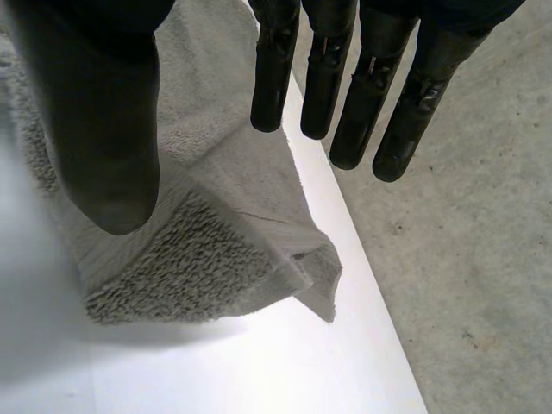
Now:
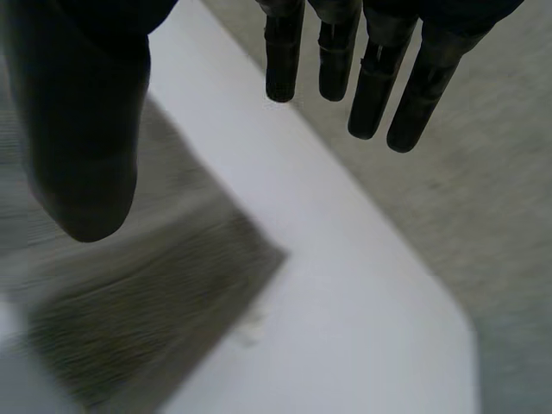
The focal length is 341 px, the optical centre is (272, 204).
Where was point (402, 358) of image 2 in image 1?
out of view
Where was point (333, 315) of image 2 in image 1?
out of view
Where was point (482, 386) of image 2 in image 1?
out of view
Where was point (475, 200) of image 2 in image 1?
[508, 370]
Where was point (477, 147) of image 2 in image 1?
[524, 315]
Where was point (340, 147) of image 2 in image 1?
[379, 259]
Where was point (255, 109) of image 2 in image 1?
[315, 194]
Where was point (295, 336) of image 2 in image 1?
out of view
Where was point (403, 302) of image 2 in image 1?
out of view
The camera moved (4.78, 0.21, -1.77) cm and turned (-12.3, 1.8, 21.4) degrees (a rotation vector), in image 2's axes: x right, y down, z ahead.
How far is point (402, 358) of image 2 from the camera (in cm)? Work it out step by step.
In image 1: out of view, so can't triangulate
Estimated depth ≈ 39.6 cm
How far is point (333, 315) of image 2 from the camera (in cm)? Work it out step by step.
In image 1: out of view, so can't triangulate
Estimated depth ≈ 35.3 cm
